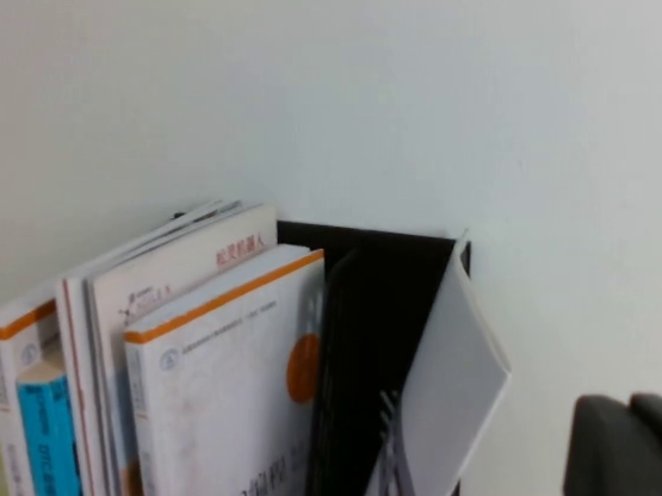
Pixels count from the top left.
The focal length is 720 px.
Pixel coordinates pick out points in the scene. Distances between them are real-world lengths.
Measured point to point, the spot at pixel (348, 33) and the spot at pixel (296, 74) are 2.0 in apart.
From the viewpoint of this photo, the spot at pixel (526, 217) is 20.3 in away.
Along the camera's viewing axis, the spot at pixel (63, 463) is 16.4 in out.
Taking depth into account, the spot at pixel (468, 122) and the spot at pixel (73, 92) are 13.2 in apart.
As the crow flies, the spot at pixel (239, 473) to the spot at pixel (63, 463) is 4.3 in.
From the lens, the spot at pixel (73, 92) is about 24.3 in away.
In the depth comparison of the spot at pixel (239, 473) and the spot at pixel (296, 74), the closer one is the spot at pixel (239, 473).
